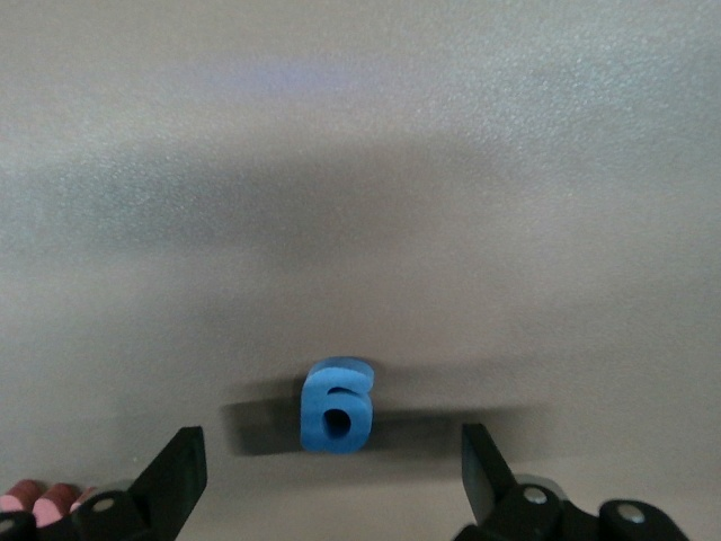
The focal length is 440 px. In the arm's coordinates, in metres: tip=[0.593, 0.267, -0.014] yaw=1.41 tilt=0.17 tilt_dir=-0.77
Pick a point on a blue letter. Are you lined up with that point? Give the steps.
Blue letter: at (336, 407)
Where the gripper would land: (334, 431)
Error right in the image ≈ 0.004 m
Error up in the image ≈ 0.021 m
Image right, in the arm's axes = (cos(yaw), sin(yaw)) = (cos(1.41), sin(1.41)) = (0.160, 0.987)
Image up, in the arm's axes = (-sin(yaw), cos(yaw)) = (-0.987, 0.160)
Move = error right · image right + error up · image up = 0.004 · (0.160, 0.987) + 0.021 · (-0.987, 0.160) = (-0.020, 0.007) m
Target = tip + move = (0.593, 0.267) + (-0.020, 0.007) = (0.573, 0.274) m
Length of the move = √((-0.020)² + 0.007²) = 0.021 m
Lined up (within 0.02 m)? 0.021 ≥ 0.02, so no
